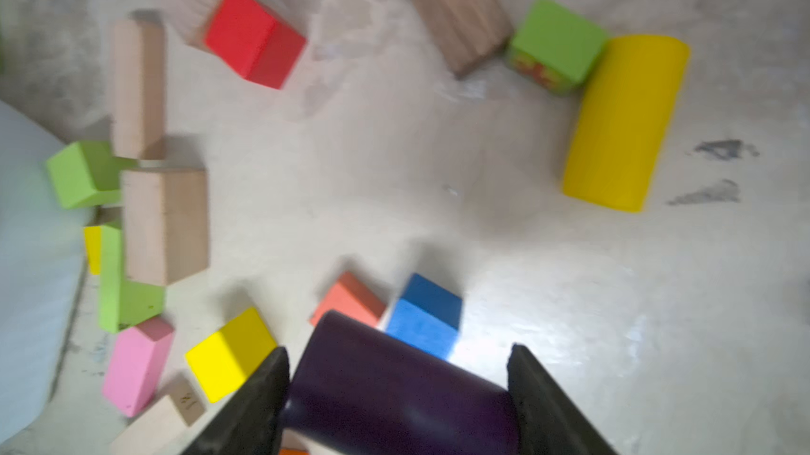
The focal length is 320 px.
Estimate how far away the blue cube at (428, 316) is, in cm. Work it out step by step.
Real size ~ 2.9 cm
Edges: (396, 301), (458, 330)
Apparent size = sqrt((458 - 396)**2 + (330 - 301)**2) = 68 px
Distance from the camera = focal length * real size / apparent size = 320 * 2.9 / 68 = 13.6 cm
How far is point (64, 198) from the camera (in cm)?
19.0
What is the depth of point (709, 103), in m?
0.13
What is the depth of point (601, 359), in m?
0.15
